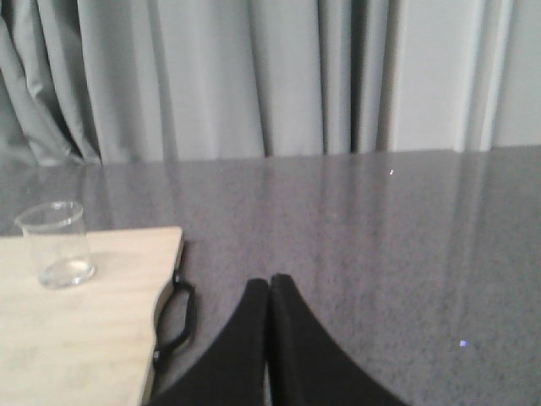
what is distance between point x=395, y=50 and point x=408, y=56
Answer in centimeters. The straight-line distance between point x=395, y=50 and point x=408, y=56 is 2.6 cm.
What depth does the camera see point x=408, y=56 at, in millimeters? The z-distance from the camera to point x=408, y=56 is 724 mm.
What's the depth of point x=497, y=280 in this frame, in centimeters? The distance from the camera to point x=497, y=280 is 37.7 cm.
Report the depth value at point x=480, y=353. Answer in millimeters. Seen from the camera, point x=480, y=353 lies at a depth of 294 mm.
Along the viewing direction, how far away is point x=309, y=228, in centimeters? Measured from the camera, point x=309, y=228 is 48.4 cm away.
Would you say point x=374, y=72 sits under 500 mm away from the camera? nope
